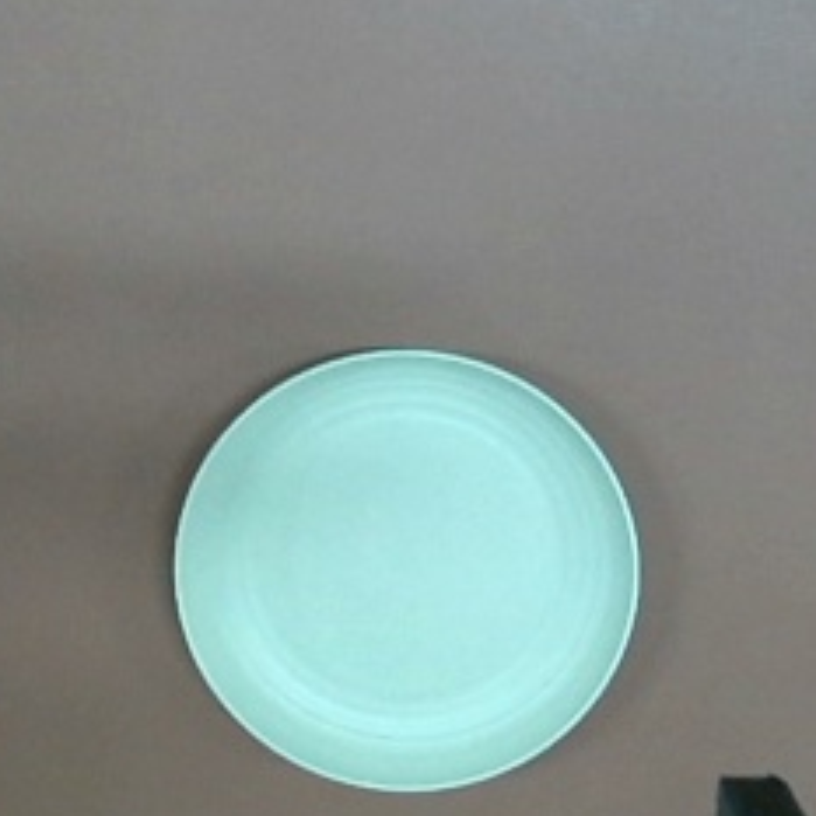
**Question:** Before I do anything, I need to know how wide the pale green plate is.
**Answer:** approximately 22.1 centimetres

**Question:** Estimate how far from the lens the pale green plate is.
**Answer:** approximately 66.5 centimetres

